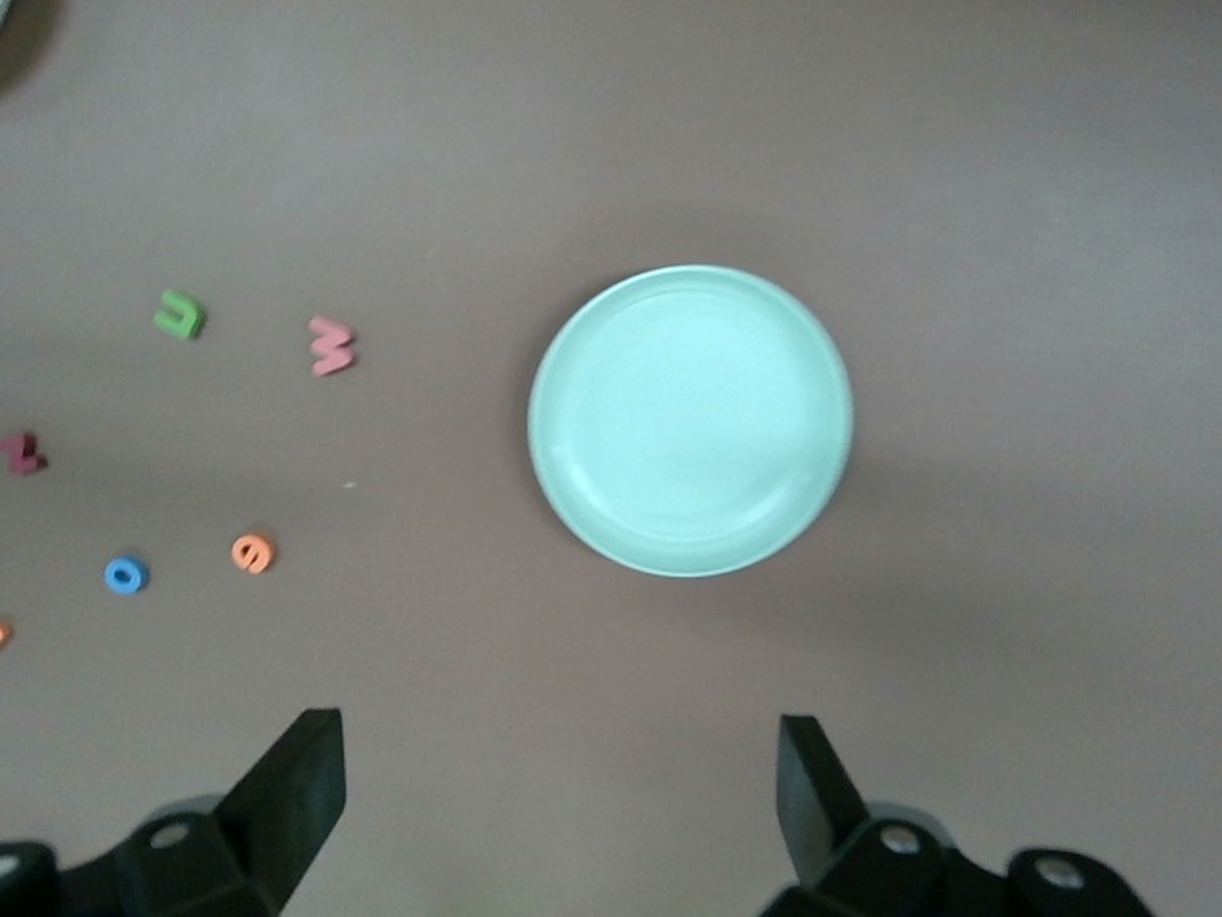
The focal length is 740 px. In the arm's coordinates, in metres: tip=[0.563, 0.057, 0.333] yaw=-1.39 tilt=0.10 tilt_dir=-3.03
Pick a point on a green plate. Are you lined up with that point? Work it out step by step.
Green plate: at (694, 421)
Where the gripper would land: (597, 445)
Offset right in the image ≈ 0.063 m
Offset up in the image ≈ 0.014 m
Image right, in the arm's axes = (cos(yaw), sin(yaw)) = (cos(-1.39), sin(-1.39)) = (0.180, -0.984)
Image up, in the arm's axes = (-sin(yaw), cos(yaw)) = (0.984, 0.180)
Move = offset right · image right + offset up · image up = 0.063 · (0.180, -0.984) + 0.014 · (0.984, 0.180) = (0.025, -0.059) m
New position = tip + move = (0.563, 0.057) + (0.025, -0.059) = (0.588, -0.002) m
Length of the move = √(0.025² + (-0.059)²) = 0.064 m
Lined up (within 0.02 m)? 0.064 ≥ 0.02, so no
